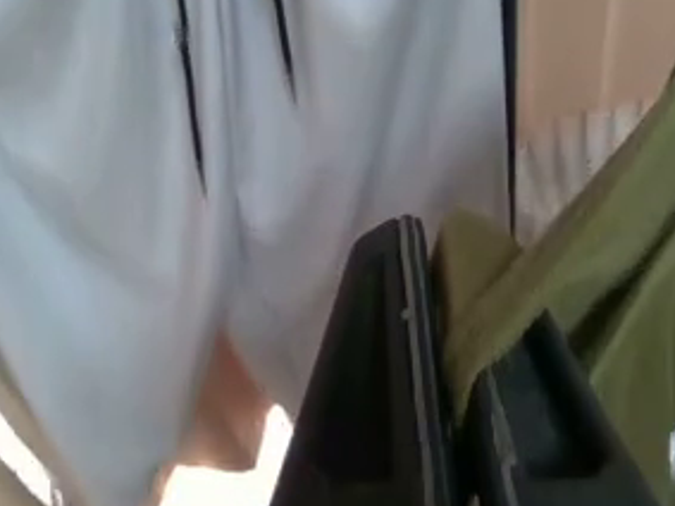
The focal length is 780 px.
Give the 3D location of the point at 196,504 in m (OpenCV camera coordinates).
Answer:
(-0.203, 0.360, 1.110)

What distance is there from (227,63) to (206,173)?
0.312 ft

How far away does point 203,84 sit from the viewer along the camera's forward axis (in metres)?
0.495

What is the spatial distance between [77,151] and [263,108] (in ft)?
0.496

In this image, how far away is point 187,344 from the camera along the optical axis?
0.703 metres

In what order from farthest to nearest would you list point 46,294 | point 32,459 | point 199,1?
1. point 32,459
2. point 46,294
3. point 199,1

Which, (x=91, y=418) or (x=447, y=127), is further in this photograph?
(x=91, y=418)

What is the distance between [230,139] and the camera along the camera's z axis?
1.738 ft

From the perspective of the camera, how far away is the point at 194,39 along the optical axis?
47.6cm

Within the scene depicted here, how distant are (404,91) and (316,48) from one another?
0.190 ft

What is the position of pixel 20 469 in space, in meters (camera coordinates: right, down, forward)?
(-0.347, 0.236, 0.852)

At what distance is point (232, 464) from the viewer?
1.076 m

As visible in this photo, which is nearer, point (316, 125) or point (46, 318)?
point (316, 125)

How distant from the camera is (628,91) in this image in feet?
3.690

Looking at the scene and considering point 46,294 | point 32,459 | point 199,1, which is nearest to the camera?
point 199,1

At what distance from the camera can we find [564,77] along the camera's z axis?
3.319ft

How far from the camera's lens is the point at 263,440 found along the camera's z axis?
1.090 metres

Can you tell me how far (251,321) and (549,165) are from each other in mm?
484

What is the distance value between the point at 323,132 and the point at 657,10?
0.754 m

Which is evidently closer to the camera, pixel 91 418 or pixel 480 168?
pixel 480 168

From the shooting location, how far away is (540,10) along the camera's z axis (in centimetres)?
92.6

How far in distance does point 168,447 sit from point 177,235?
0.950 ft

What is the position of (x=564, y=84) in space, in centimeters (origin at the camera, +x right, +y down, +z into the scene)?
(29.6, -22.2, 102.0)
